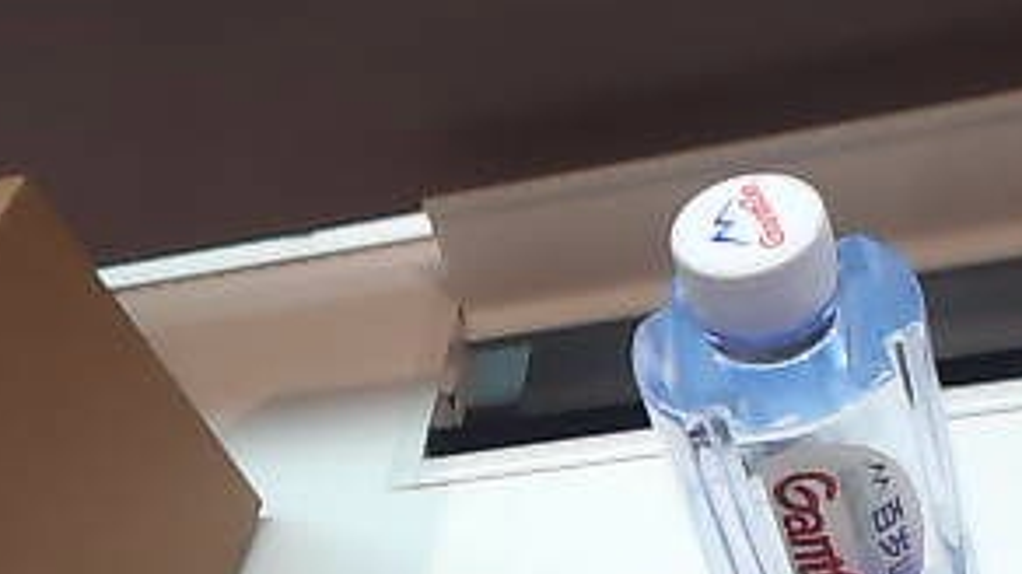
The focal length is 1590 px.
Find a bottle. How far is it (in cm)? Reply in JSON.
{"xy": [782, 365], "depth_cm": 31.7}
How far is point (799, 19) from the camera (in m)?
0.625
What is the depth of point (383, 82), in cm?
66.6
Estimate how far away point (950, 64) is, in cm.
63.5
